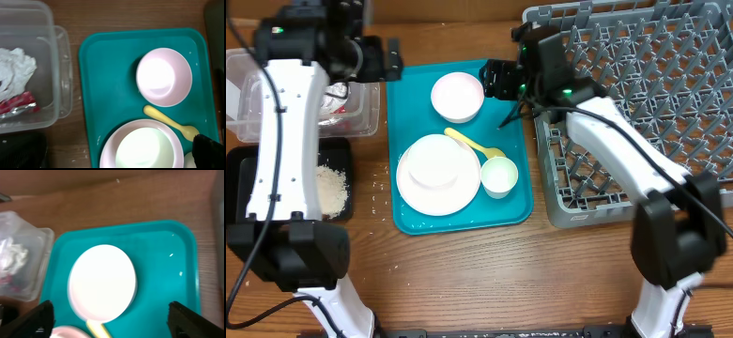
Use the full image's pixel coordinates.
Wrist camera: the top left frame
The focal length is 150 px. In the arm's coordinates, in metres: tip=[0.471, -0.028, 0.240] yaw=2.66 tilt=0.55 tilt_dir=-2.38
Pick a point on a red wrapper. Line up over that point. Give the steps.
Red wrapper: at (6, 106)
Going straight down, the gripper lands at: (98, 108)
Offset right in the picture ≈ -0.162 m
Offset up in the picture ≈ 0.007 m
Picture right, in the arm's axes = (cos(yaw), sin(yaw)) = (cos(2.66), sin(2.66)) = (-0.886, 0.463)
Picture up, in the arm's axes = (-sin(yaw), cos(yaw)) = (-0.463, -0.886)
Move = offset right · picture right + offset up · picture up = -0.162 · (-0.886, 0.463) + 0.007 · (-0.463, -0.886) = (0.140, -0.081) m
New position = tip + move = (0.471, -0.028) + (0.140, -0.081) = (0.611, -0.109) m
Distance to move = √(0.140² + (-0.081)²) = 0.162 m
Lined up already (within 0.02 m)? 0.162 ≥ 0.02, so no
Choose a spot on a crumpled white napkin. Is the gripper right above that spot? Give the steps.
Crumpled white napkin: at (1, 71)
Going straight down, the gripper lands at: (98, 108)
Offset right in the picture ≈ -0.173 m
Offset up in the picture ≈ 0.070 m
Picture right, in the arm's axes = (cos(yaw), sin(yaw)) = (cos(2.66), sin(2.66)) = (-0.886, 0.463)
Picture up, in the arm's axes = (-sin(yaw), cos(yaw)) = (-0.463, -0.886)
Move = offset right · picture right + offset up · picture up = -0.173 · (-0.886, 0.463) + 0.070 · (-0.463, -0.886) = (0.121, -0.142) m
New position = tip + move = (0.471, -0.028) + (0.121, -0.142) = (0.592, -0.170) m
Distance to move = √(0.121² + (-0.142)²) = 0.187 m
Lined up (within 0.02 m)? 0.187 ≥ 0.02, so no
